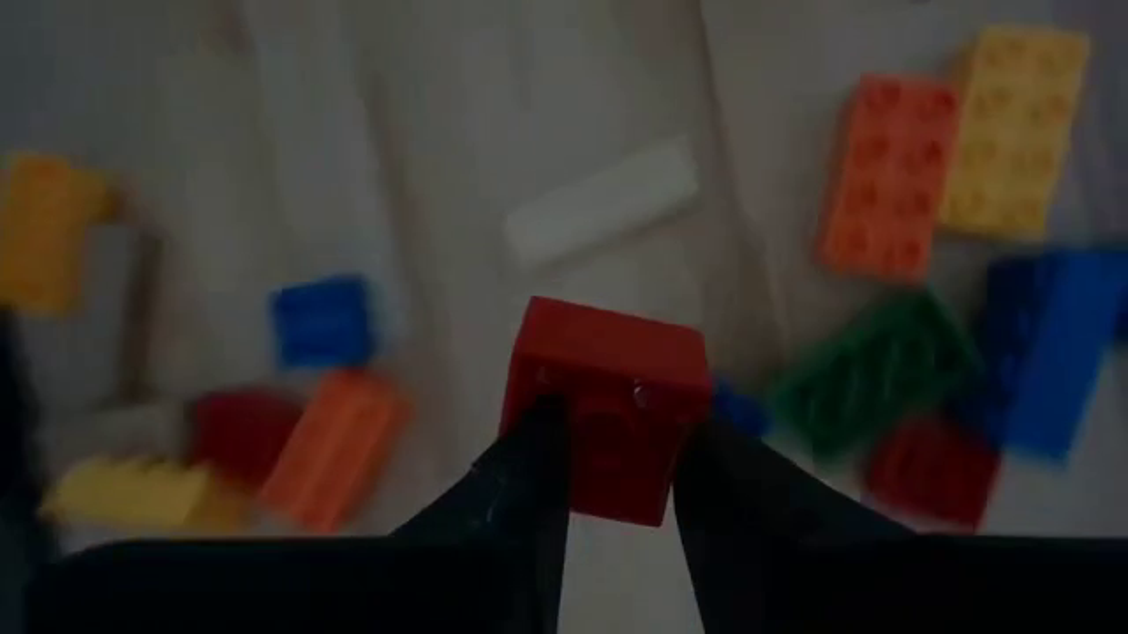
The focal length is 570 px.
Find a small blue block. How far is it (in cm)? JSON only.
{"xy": [319, 310], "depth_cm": 22.1}
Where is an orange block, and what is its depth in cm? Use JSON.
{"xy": [339, 448], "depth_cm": 22.2}
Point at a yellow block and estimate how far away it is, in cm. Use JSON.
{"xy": [1019, 73], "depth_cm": 17.8}
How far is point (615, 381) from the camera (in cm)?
9.0
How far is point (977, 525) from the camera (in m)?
0.181
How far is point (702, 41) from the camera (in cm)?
21.2
